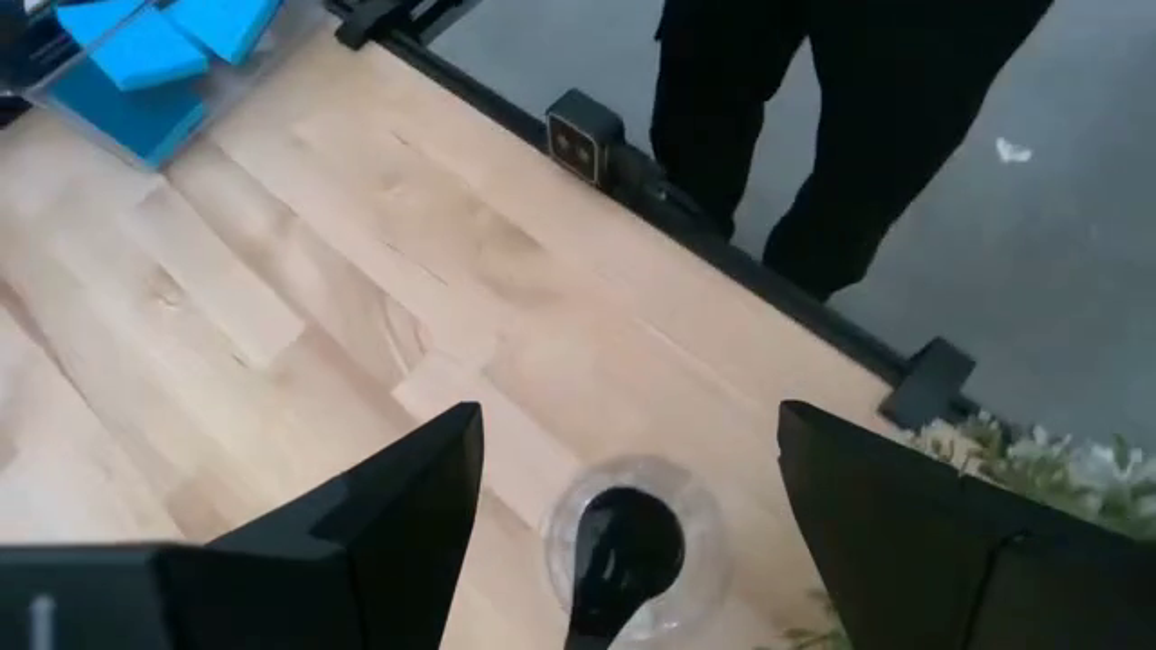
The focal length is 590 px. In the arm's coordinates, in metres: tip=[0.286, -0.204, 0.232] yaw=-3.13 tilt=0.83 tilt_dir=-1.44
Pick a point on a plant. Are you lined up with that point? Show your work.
Plant: pixel (1046, 464)
Going straight down, the gripper lands at: (659, 559)
Offset right in the picture ≈ 0.203 m
Offset up in the picture ≈ 0.042 m
Picture right, in the arm's axes = (cos(yaw), sin(yaw)) = (cos(-3.13), sin(-3.13)) = (-1.000, -0.012)
Picture up, in the arm's axes = (-sin(yaw), cos(yaw)) = (0.012, -1.000)
Move = offset right · picture right + offset up · picture up = 0.203 · (-1.000, -0.012) + 0.042 · (0.012, -1.000) = (-0.202, -0.044) m
Target = tip + move = (0.286, -0.204) + (-0.202, -0.044) = (0.084, -0.248) m
Length of the move = √((-0.202)² + (-0.044)²) = 0.207 m
Lined up (within 0.02 m)? 0.207 ≥ 0.02, so no
